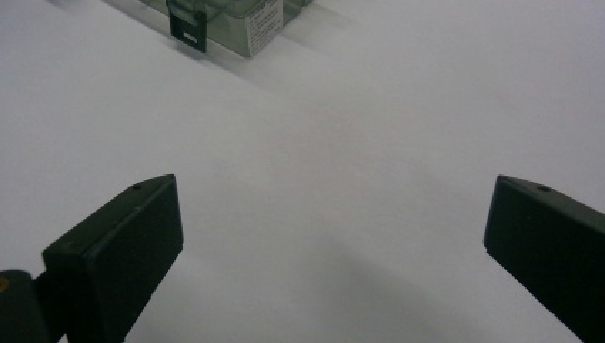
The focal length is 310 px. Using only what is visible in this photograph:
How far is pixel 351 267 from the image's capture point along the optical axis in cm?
14.2

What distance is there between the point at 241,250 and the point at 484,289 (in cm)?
11.1

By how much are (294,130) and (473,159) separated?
0.10 meters

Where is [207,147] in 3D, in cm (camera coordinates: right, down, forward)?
(-5.1, -1.3, 16.9)

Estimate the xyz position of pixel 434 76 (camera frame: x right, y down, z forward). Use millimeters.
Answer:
(84, -60, 196)

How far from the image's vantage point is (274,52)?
203 millimetres

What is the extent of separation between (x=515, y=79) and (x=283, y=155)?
15.8cm

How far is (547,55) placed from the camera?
0.21m

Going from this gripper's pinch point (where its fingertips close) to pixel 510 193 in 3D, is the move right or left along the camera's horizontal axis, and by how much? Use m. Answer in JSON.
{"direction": "right", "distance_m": 0.045}

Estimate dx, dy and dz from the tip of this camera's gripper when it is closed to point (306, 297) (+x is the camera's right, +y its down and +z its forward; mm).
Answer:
(-7, 49, 23)

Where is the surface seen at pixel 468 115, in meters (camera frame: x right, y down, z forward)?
(0.099, -0.033, 0.183)

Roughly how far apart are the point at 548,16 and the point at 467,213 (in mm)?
179

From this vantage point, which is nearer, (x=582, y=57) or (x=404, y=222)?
(x=404, y=222)

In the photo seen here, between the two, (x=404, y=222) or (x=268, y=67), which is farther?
(x=268, y=67)

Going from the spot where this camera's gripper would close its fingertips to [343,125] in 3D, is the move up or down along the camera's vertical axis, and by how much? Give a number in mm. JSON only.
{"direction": "up", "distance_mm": 33}

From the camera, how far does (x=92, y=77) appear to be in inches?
7.50

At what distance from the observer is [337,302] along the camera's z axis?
135mm

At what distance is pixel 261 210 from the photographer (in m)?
0.15

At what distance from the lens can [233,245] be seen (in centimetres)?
14.6

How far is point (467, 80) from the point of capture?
0.20 metres

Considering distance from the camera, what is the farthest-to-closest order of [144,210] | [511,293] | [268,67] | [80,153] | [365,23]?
1. [365,23]
2. [268,67]
3. [80,153]
4. [511,293]
5. [144,210]

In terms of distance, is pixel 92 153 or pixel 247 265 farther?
pixel 92 153

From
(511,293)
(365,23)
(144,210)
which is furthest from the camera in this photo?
(365,23)

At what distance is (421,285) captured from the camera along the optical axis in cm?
13.9

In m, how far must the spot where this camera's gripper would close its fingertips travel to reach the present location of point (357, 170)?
0.06

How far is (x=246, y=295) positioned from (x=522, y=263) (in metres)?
0.10

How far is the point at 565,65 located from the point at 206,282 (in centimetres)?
25.6
